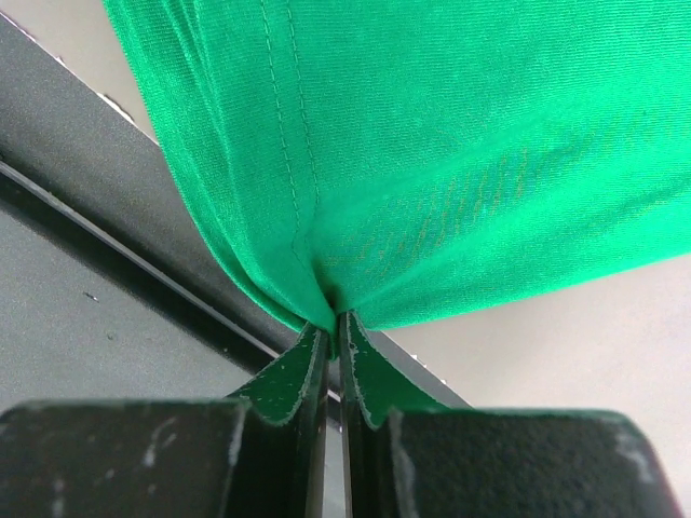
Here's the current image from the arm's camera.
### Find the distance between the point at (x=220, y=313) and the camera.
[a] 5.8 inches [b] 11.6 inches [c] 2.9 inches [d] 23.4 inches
a

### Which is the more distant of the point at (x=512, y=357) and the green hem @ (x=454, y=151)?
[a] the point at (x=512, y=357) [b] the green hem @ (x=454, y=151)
a

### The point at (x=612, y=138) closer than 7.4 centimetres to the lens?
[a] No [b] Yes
a

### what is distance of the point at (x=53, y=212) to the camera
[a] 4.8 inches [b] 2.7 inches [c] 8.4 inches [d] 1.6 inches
a

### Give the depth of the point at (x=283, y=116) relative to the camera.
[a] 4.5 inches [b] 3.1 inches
a

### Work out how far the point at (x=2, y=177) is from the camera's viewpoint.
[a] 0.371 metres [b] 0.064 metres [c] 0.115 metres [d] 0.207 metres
c

